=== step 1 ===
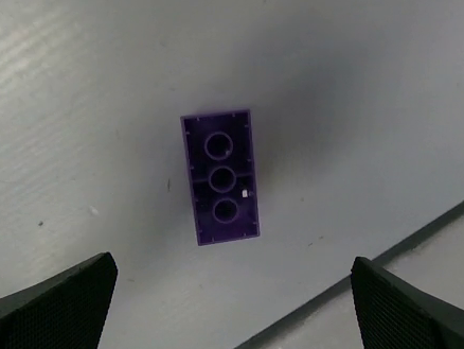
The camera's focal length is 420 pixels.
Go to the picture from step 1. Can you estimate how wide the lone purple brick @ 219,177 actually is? About 2.9 centimetres across.
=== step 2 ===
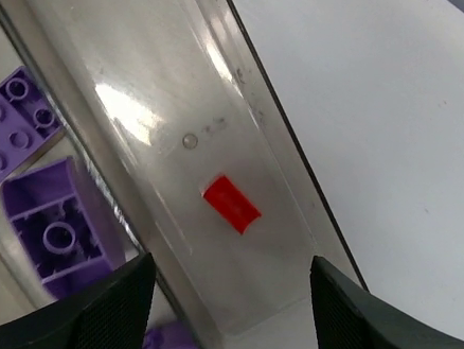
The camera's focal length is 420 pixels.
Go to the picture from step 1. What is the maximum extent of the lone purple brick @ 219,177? 5.9 centimetres.
